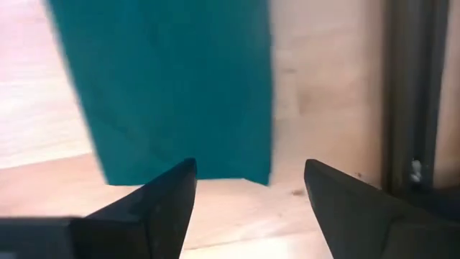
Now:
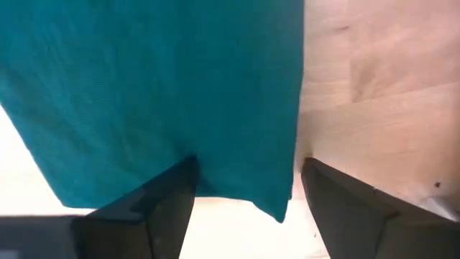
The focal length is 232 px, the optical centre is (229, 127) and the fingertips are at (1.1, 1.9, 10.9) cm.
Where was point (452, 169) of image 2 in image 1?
[366, 164]
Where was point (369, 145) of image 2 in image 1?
[311, 144]
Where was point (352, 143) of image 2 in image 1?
[301, 142]
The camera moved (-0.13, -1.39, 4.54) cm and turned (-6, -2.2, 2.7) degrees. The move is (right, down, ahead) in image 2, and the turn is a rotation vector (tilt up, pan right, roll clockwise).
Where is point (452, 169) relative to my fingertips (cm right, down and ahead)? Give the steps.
Match in image 1: (366, 164)
Lens distortion: small
Without the rotation = (366, 164) rotated by (6, 2.2, -2.7) degrees = (378, 133)
Parallax in x = 378 - 452 = -74 px
Pixels from centre = 378 - 229 = 149 px
Depth = (focal length × move right - pixels from centre × move ahead) / parallax = (232 × (-0.13) - 149 × 4.54) / (-74) = (-30.16 - 676.46) / (-74) = -706.62 / (-74) = 9.5 cm
Right of the camera = (x - centre x) × depth / focal length = (452 - 229) × 9.5 / 232 = 9.1 cm
Down from the camera = (y - centre y) × depth / focal length = (169 - 127) × 9.5 / 232 = 1.7 cm
Offset = (right, down, depth) - fingertips = (9.1, 1.7, 9.5) - (1.1, 1.9, 10.9) = (8.0, -0.2, -1.4) cm
If I closed now, would that point be between the fingertips? no
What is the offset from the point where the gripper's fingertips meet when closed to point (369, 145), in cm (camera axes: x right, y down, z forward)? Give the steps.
Match in image 1: (311, 144)
Lens distortion: small
Without the rotation = (311, 144) rotated by (6, 2.2, -2.7) degrees = (321, 116)
Parallax in x = 321 - 369 = -48 px
Pixels from centre = 321 - 229 = 92 px
Depth = (focal length × move right - pixels from centre × move ahead) / parallax = (232 × (-0.13) - 92 × 4.54) / (-48) = (-30.16 - 417.68) / (-48) = -447.84 / (-48) = 9.3 cm
Right of the camera = (x - centre x) × depth / focal length = (369 - 229) × 9.3 / 232 = 5.6 cm
Down from the camera = (y - centre y) × depth / focal length = (145 - 127) × 9.3 / 232 = 0.7 cm
Offset = (right, down, depth) - fingertips = (5.6, 0.7, 9.3) - (1.1, 1.9, 10.9) = (4.5, -1.2, -1.6) cm
If I closed now, would that point be between the fingertips? maybe
